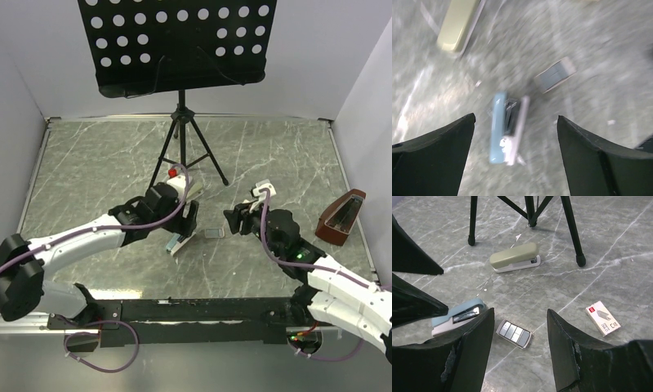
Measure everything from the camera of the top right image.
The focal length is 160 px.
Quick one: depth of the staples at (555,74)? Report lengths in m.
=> Somewhere near 0.261 m.
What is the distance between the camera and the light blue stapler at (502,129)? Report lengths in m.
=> Roughly 0.227 m from the viewpoint.
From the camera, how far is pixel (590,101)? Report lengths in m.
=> About 0.282 m.
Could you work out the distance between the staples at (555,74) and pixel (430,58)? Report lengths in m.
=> I'd say 0.192 m.
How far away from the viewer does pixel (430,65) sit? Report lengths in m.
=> Its depth is about 0.232 m.
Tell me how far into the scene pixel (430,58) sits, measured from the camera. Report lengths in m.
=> Close to 0.231 m.
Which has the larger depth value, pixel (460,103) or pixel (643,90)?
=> I think pixel (643,90).
